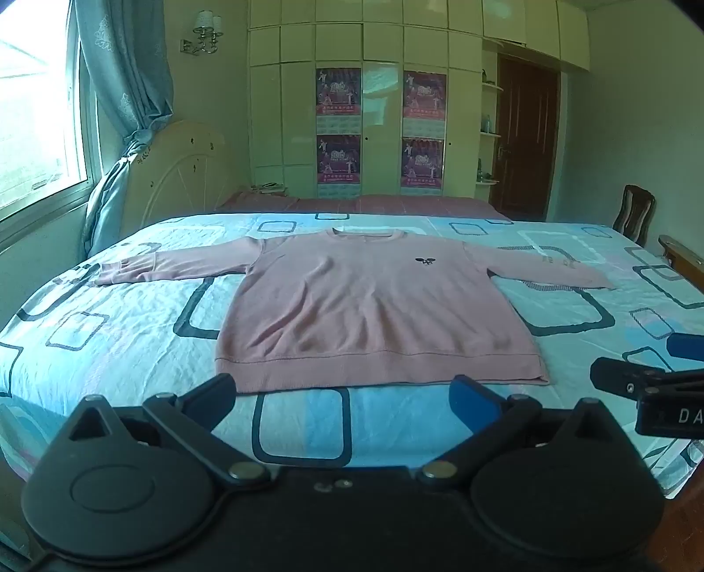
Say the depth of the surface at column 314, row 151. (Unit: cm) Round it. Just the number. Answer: 268
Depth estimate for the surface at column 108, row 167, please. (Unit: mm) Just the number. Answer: 984
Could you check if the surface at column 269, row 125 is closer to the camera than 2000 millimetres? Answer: no
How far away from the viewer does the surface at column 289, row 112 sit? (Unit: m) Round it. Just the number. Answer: 2.50
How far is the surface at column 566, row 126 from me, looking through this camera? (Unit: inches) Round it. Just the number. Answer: 108
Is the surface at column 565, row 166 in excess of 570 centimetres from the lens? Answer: no
